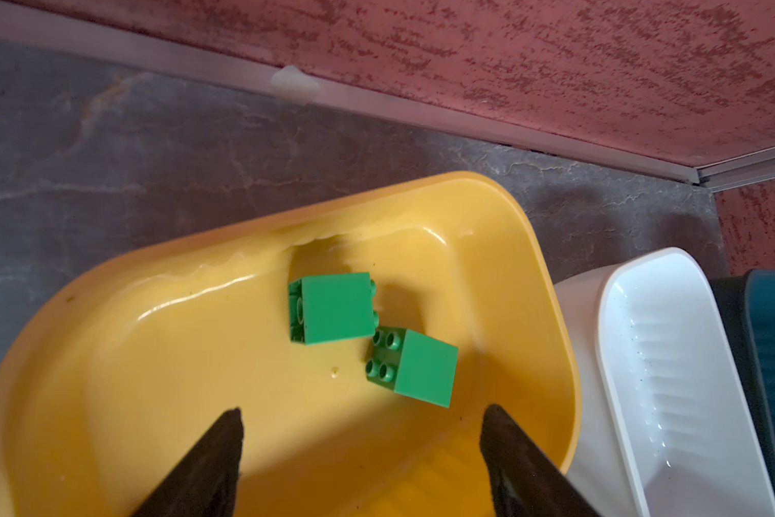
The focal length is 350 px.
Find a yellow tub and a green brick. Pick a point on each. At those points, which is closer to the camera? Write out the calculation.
Yellow tub: pixel (159, 343), depth ≈ 16.7 cm
Green brick: pixel (412, 364), depth ≈ 18.9 cm
Depths: 16.7 < 18.9
Closer: yellow tub
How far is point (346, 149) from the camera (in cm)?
23.6
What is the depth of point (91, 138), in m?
0.175
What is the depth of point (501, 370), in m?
0.236
